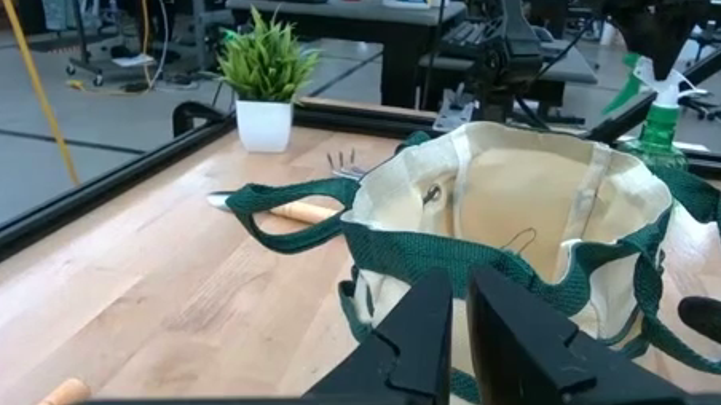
Operator: Please tell me the depth of the surface at 155,86 as seen from the camera. Answer in millimetres. Just the number.
Robot: 4571
Operator: Compute the depth of the surface at 125,251 in camera coordinates. Answer in millimetres. Just the number.
Robot: 448
Operator: How far is the surface at 93,5 away from the surface at 125,251, in millimetres? Just the number.
Robot: 5384
Operator: From this vantage point, how far off is the surface at 300,278, in millimetres? Just the number.
Robot: 422
Operator: What's the distance to the surface at 88,369 from the camera position, in millimetres? Just the number.
Robot: 326
Operator: What depth does the camera see the surface at 93,5 at, in millimetres? Just the number.
Robot: 4958
Operator: What's nearer the camera in this picture, the surface at 45,192 or the surface at 664,50?
Robot: surface at 664,50
